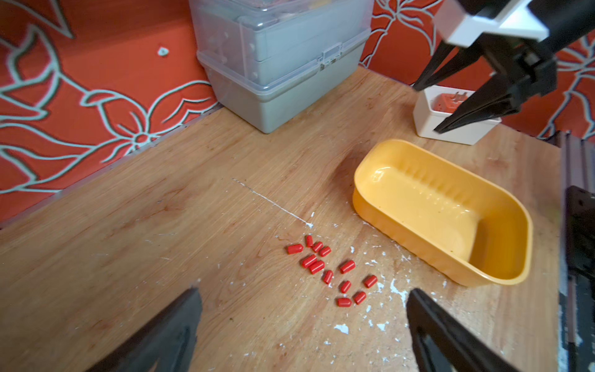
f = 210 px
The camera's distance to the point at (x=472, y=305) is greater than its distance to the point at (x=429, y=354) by 214mm.
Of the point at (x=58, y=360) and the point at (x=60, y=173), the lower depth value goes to the point at (x=58, y=360).
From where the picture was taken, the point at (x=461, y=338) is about 65mm away.
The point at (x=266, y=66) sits 366mm from the camera.
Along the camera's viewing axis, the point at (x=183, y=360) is 84mm out.
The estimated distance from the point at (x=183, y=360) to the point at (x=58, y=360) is 300mm.
